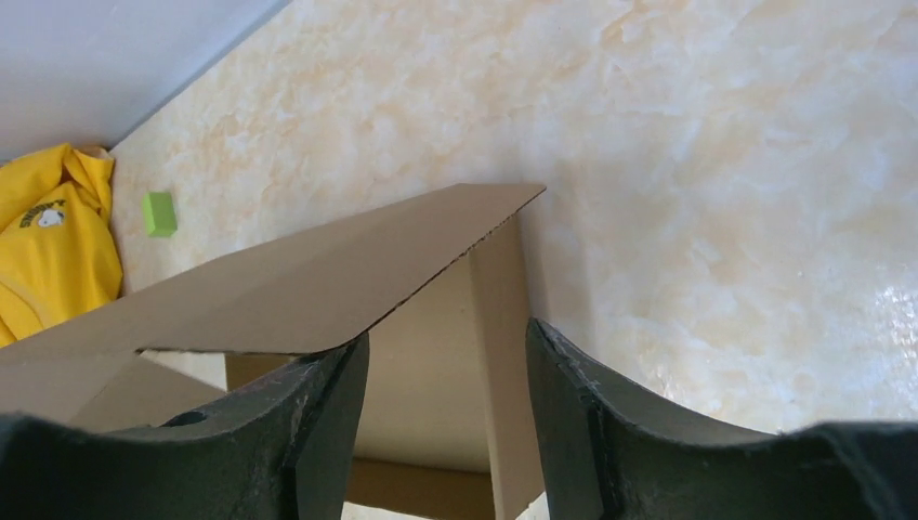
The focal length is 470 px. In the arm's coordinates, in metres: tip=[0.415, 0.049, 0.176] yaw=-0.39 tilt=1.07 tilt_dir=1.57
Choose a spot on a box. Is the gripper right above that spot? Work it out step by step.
Box: pixel (429, 352)
Where the gripper would land: (601, 315)
Gap right in the image ≈ -0.126 m
Gap up in the image ≈ -0.030 m
Image right, in the arm's axes = (cos(yaw), sin(yaw)) = (cos(-0.39), sin(-0.39)) = (0.925, -0.380)
Image up, in the arm's axes = (-sin(yaw), cos(yaw)) = (0.380, 0.925)
Move = gap right × image right + gap up × image up = -0.126 × (0.925, -0.380) + (-0.030) × (0.380, 0.925) = (-0.128, 0.020) m
Goal = tip + move = (0.415, 0.049) + (-0.128, 0.020) = (0.287, 0.069) m
Distance to move = √((-0.128)² + 0.020²) = 0.130 m
Lined up (within 0.02 m)? 0.130 ≥ 0.02, so no
